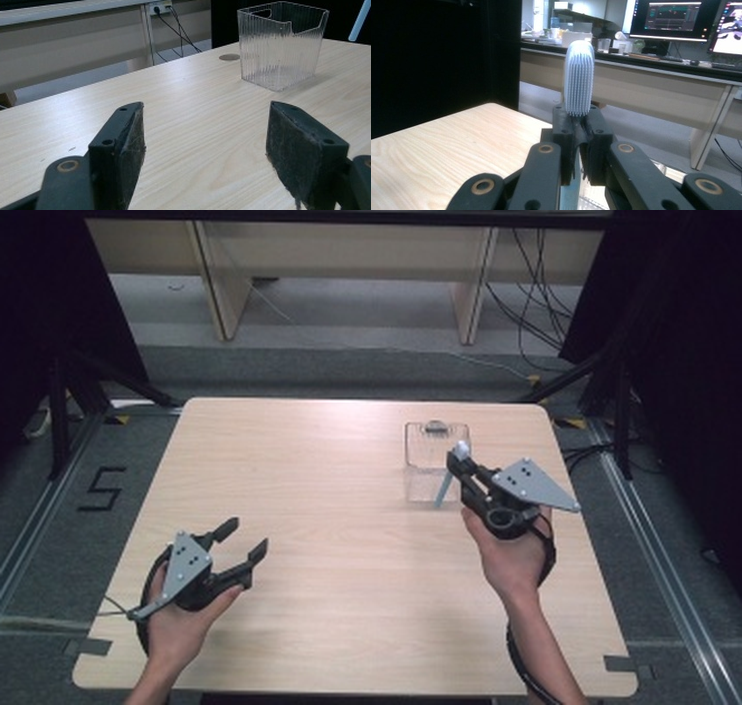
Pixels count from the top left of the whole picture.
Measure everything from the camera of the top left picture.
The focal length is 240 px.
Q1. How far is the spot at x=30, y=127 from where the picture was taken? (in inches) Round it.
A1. The camera sees the spot at x=30, y=127 at a depth of 14 in.

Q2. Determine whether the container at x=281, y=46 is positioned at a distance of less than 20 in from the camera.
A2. yes

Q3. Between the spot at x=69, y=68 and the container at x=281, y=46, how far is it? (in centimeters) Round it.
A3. The 3D distance between the container at x=281, y=46 and the spot at x=69, y=68 comes to 137 cm.

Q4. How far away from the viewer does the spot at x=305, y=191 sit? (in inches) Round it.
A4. The distance between the lens and the spot at x=305, y=191 is 3 in.

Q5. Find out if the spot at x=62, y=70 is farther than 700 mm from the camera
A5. yes

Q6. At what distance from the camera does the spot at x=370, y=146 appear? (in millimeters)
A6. The distance between the lens and the spot at x=370, y=146 is 246 mm.

